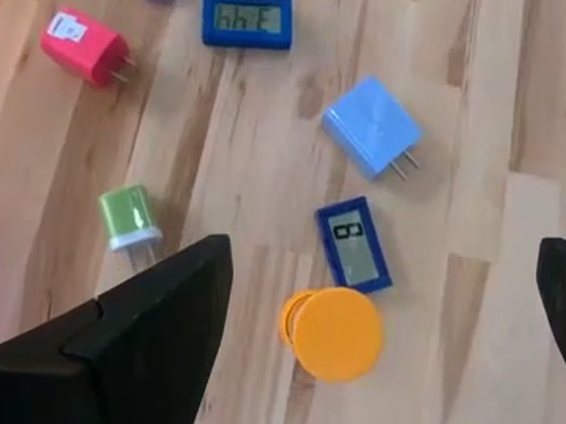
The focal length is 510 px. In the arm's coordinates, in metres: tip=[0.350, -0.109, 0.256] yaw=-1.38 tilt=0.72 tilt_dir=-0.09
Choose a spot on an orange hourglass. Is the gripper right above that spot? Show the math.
Orange hourglass: at (331, 330)
Where the gripper would land: (292, 317)
Gap right in the image ~ 0.018 m
Gap up in the image ~ -0.006 m
Image right, in the arm's axes = (cos(yaw), sin(yaw)) = (cos(-1.38), sin(-1.38)) = (0.190, -0.982)
Image up, in the arm's axes = (-sin(yaw), cos(yaw)) = (0.982, 0.190)
Move = gap right * image right + gap up * image up = 0.018 * (0.190, -0.982) + (-0.006) * (0.982, 0.190) = (-0.002, -0.019) m
Target = tip + move = (0.350, -0.109) + (-0.002, -0.019) = (0.348, -0.128) m
Length of the move = sqrt((-0.002)**2 + (-0.019)**2) = 0.019 m
Lined up (within 0.02 m)? 0.019 < 0.02, so yes
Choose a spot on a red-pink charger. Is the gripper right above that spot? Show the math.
Red-pink charger: at (84, 48)
Where the gripper would land: (292, 317)
Gap right in the image ~ -0.127 m
Gap up in the image ~ 0.164 m
Image right, in the arm's axes = (cos(yaw), sin(yaw)) = (cos(-1.38), sin(-1.38)) = (0.190, -0.982)
Image up, in the arm's axes = (-sin(yaw), cos(yaw)) = (0.982, 0.190)
Move = gap right * image right + gap up * image up = -0.127 * (0.190, -0.982) + 0.164 * (0.982, 0.190) = (0.137, 0.156) m
Target = tip + move = (0.350, -0.109) + (0.137, 0.156) = (0.487, 0.047) m
Length of the move = sqrt(0.137**2 + 0.156**2) = 0.208 m
Lined up (within 0.02 m)? 0.208 >= 0.02, so no
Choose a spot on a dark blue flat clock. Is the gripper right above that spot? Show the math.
Dark blue flat clock: at (353, 246)
Where the gripper would land: (292, 317)
Gap right in the image ~ 0.051 m
Gap up in the image ~ 0.051 m
Image right, in the arm's axes = (cos(yaw), sin(yaw)) = (cos(-1.38), sin(-1.38)) = (0.190, -0.982)
Image up, in the arm's axes = (-sin(yaw), cos(yaw)) = (0.982, 0.190)
Move = gap right * image right + gap up * image up = 0.051 * (0.190, -0.982) + 0.051 * (0.982, 0.190) = (0.060, -0.040) m
Target = tip + move = (0.350, -0.109) + (0.060, -0.040) = (0.410, -0.149) m
Length of the move = sqrt(0.060**2 + (-0.040)**2) = 0.072 m
Lined up (within 0.02 m)? 0.072 >= 0.02, so no
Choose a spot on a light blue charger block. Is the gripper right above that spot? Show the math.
Light blue charger block: at (374, 128)
Where the gripper would land: (292, 317)
Gap right in the image ~ 0.059 m
Gap up in the image ~ 0.127 m
Image right, in the arm's axes = (cos(yaw), sin(yaw)) = (cos(-1.38), sin(-1.38)) = (0.190, -0.982)
Image up, in the arm's axes = (-sin(yaw), cos(yaw)) = (0.982, 0.190)
Move = gap right * image right + gap up * image up = 0.059 * (0.190, -0.982) + 0.127 * (0.982, 0.190) = (0.136, -0.034) m
Target = tip + move = (0.350, -0.109) + (0.136, -0.034) = (0.486, -0.143) m
Length of the move = sqrt(0.136**2 + (-0.034)**2) = 0.140 m
Lined up (within 0.02 m)? 0.140 >= 0.02, so no
